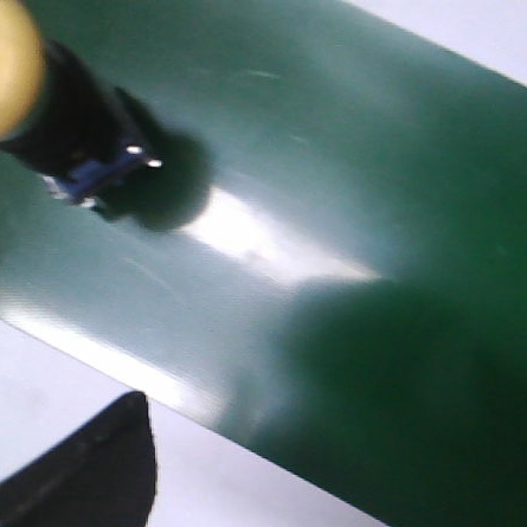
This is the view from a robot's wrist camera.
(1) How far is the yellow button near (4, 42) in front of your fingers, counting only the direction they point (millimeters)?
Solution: 21 mm.
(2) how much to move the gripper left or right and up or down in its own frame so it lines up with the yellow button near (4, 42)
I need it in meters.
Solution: Left: 0.067 m, up: 0.072 m.
